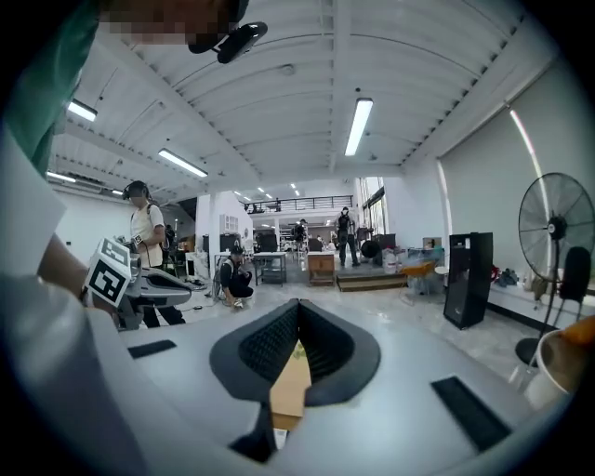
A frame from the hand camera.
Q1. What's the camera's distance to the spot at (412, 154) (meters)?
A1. 2.528

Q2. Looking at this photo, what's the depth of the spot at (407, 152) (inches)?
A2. 98.0

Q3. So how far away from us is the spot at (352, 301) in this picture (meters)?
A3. 2.240

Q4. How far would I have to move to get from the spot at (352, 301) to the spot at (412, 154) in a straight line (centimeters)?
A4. 351.7

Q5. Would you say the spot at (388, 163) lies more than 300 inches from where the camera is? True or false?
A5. False

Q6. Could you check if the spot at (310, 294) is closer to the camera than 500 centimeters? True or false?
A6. True

